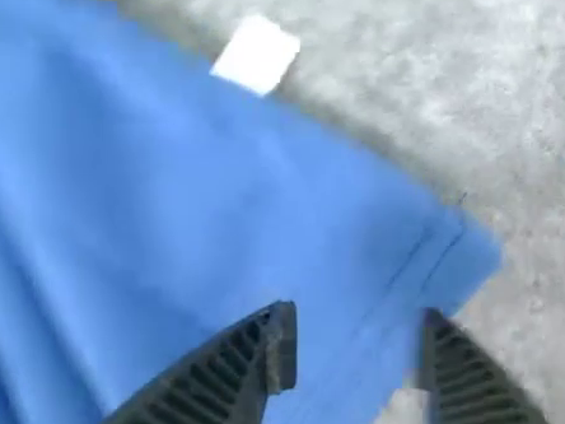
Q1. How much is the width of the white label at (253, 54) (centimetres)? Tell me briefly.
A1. Looks like 1.6 cm.

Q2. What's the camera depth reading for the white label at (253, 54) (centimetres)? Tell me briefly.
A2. 14.1 cm or so.

